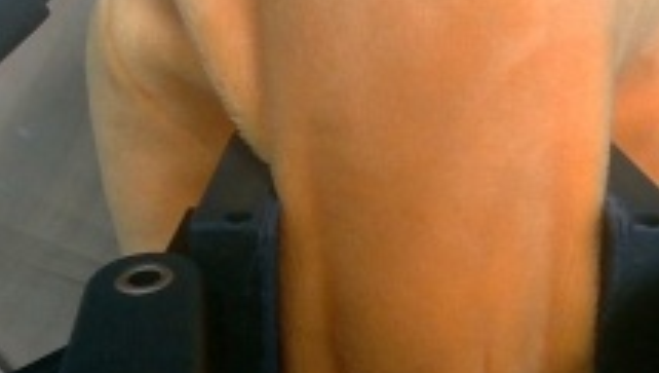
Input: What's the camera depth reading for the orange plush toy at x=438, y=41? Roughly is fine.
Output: 7 cm
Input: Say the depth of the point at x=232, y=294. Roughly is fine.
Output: 8 cm
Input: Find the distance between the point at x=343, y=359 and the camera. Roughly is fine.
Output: 8 cm
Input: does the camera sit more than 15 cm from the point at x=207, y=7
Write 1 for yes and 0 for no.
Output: 0
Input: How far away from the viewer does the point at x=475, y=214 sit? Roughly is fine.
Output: 8 cm
